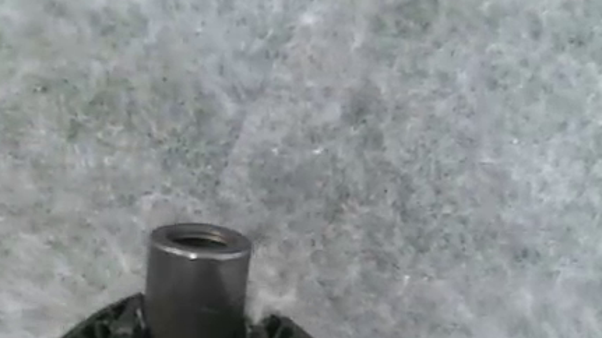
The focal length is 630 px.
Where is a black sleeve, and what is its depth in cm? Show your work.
Pixel: (197, 298)
Edges: (146, 325), (245, 331)
Size in pixels = sqrt((245 - 146)**2 + (331 - 325)**2) = 99 px
True size ~ 1.9 cm
Depth = focal length * true size / size in pixels = 630 * 1.9 / 99 = 12.1 cm
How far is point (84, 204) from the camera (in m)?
0.140
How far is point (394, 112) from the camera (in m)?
0.149
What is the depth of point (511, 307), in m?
0.154
